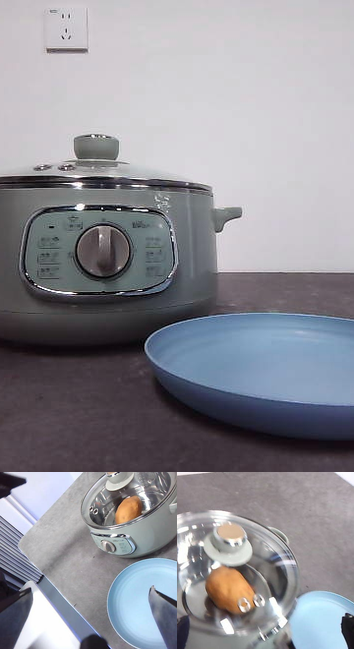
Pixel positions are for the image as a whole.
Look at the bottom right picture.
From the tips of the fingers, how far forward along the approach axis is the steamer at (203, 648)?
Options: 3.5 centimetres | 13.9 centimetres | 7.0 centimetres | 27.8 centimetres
13.9 centimetres
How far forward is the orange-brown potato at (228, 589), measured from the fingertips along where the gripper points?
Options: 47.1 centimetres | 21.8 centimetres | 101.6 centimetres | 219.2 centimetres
21.8 centimetres
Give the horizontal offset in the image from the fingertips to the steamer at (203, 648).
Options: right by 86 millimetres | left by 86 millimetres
left by 86 millimetres
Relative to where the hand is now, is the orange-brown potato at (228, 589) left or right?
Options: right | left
left
